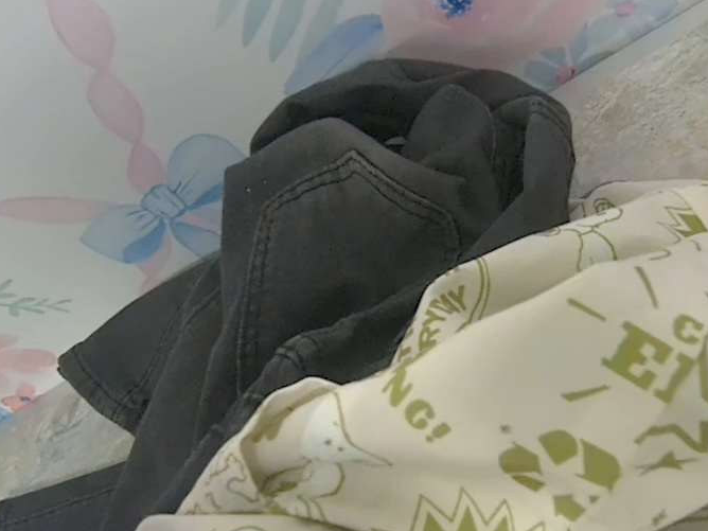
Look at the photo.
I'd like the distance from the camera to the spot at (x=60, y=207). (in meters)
Close to 0.555 m.

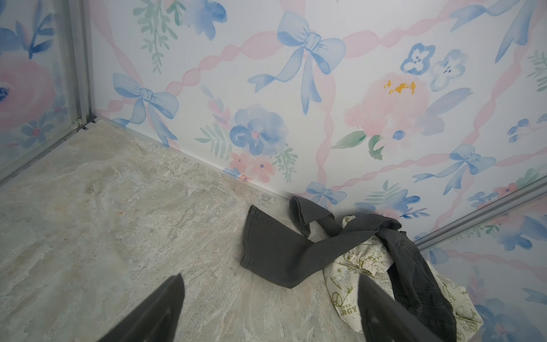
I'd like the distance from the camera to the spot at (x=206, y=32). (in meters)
Close to 0.375 m.

